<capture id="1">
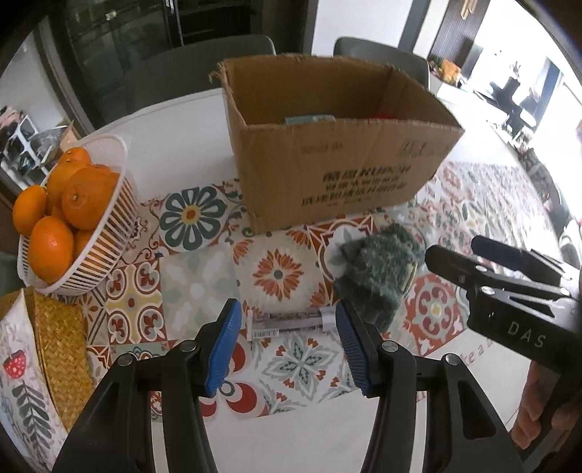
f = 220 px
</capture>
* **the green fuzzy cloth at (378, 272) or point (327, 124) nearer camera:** point (327, 124)
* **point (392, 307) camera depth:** 211mm
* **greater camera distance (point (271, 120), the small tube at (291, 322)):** point (271, 120)
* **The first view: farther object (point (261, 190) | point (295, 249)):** point (295, 249)
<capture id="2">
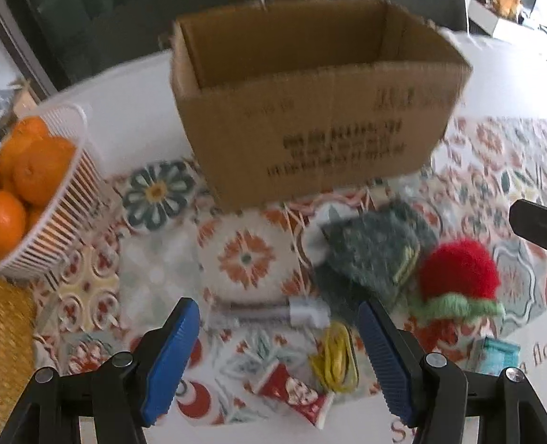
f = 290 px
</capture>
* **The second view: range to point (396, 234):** 244mm
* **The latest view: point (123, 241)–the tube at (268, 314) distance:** 183mm
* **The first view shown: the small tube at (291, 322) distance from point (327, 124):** 177mm
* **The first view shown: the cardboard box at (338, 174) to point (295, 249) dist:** 105mm
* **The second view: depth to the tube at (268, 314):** 236mm
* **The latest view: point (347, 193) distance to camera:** 302mm
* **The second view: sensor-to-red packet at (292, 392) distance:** 204mm
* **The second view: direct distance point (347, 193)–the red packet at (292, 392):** 203mm
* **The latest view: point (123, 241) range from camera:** 295mm
